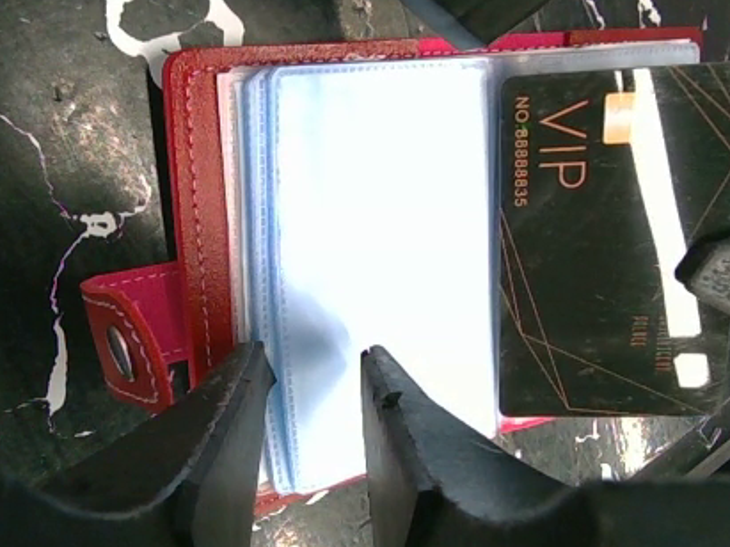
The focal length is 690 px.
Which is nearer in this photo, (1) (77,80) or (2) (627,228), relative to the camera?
(1) (77,80)

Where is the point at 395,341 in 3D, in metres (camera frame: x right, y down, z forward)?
(0.007, 0.016, 0.160)

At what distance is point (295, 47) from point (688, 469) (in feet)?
0.699

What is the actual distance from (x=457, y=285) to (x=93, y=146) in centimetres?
8.6

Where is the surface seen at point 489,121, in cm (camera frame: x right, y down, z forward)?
(2.8, -3.5, 16.0)

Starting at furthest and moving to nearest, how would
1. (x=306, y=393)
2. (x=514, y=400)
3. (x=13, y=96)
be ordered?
(x=514, y=400) > (x=306, y=393) > (x=13, y=96)

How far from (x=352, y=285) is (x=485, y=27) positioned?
0.058 m

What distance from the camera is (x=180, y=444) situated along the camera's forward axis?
0.087 metres

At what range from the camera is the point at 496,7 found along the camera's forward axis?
0.124 meters

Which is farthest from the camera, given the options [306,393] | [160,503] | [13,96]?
[306,393]

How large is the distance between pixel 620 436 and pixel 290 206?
0.148 metres

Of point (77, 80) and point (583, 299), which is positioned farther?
point (583, 299)

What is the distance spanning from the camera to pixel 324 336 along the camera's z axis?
150 millimetres

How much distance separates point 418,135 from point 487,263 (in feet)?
0.121

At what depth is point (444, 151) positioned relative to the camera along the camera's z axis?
0.155 meters

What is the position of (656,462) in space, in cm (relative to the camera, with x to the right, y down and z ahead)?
(10.0, 6.5, 24.4)

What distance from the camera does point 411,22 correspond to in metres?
0.158

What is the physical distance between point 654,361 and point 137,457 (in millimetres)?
133

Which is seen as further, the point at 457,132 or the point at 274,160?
the point at 457,132

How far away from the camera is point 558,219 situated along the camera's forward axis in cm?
16.2

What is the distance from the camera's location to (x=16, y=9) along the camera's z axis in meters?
0.118

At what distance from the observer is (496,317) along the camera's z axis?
173 mm

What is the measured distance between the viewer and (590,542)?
37 mm
